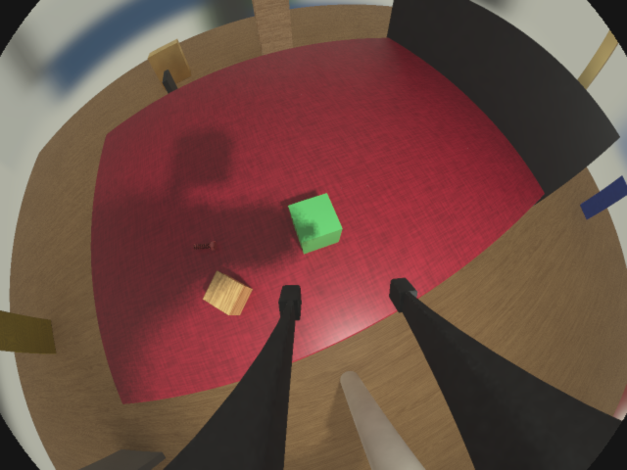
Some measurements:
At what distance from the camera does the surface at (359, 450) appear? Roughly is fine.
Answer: around 756mm
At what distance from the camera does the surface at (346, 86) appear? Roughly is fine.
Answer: around 437mm
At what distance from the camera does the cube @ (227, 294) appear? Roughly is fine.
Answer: around 250mm
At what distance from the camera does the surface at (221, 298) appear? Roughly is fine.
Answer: around 249mm
